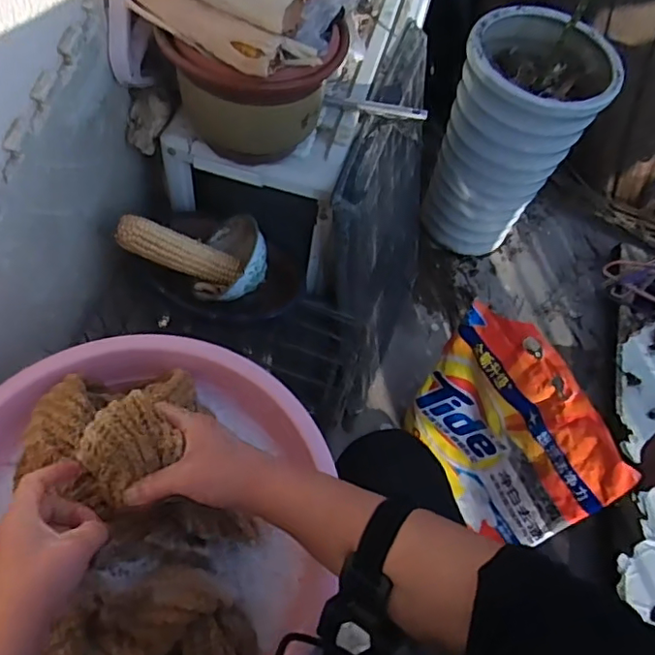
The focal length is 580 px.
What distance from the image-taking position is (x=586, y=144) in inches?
56.15

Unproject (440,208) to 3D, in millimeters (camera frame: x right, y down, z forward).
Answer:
(257, -270, 1330)

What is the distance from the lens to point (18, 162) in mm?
549

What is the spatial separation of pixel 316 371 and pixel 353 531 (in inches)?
24.62

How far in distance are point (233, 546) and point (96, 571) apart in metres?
0.121

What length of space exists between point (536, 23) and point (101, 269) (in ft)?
3.029

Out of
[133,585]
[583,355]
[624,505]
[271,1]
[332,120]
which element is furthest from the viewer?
[583,355]

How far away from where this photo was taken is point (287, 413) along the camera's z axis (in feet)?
1.784

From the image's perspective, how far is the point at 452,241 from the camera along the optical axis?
137.0 centimetres

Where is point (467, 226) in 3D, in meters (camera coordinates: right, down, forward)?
(0.312, -0.226, 1.303)

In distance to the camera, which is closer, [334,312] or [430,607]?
[430,607]

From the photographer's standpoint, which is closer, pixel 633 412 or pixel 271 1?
pixel 271 1

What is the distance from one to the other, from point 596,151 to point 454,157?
446mm

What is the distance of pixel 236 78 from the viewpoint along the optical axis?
0.562 metres

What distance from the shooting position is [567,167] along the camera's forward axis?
4.734 feet

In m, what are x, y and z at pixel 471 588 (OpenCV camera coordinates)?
(0.083, 0.150, 0.332)

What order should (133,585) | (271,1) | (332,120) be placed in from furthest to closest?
(332,120) → (271,1) → (133,585)

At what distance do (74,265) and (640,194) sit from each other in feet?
4.218

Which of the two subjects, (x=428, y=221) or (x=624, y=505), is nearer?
(x=624, y=505)

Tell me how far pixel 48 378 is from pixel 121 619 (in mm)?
237

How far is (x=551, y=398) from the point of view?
807 millimetres

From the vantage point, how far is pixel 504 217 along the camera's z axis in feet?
4.148

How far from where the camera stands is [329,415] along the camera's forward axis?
1.074m
